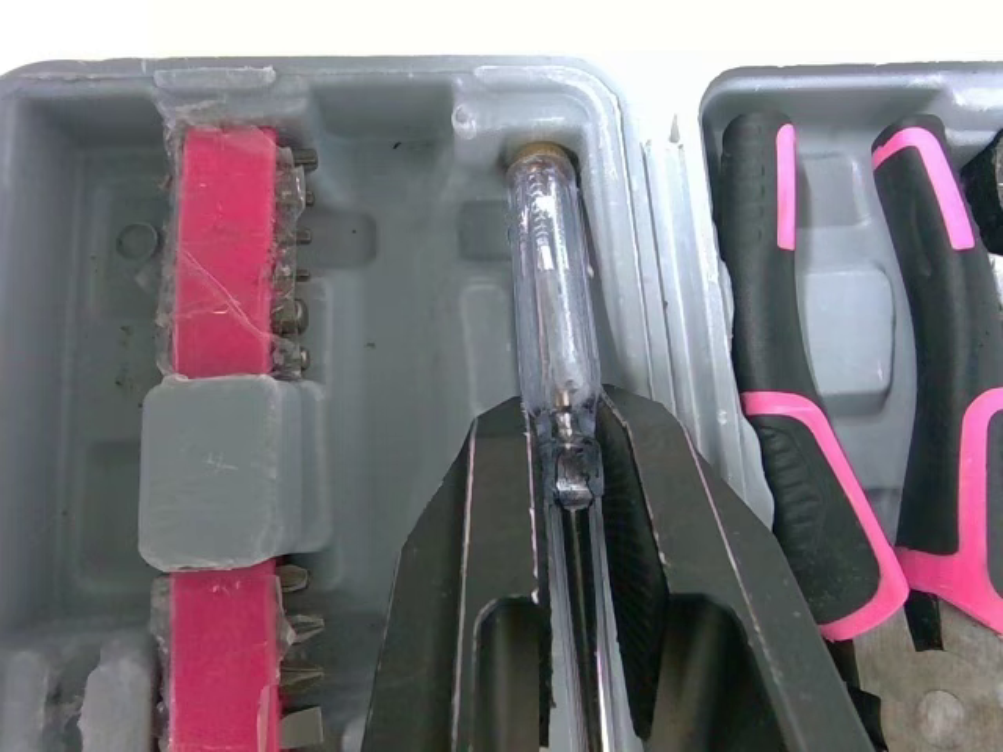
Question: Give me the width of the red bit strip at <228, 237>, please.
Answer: About 0.016 m

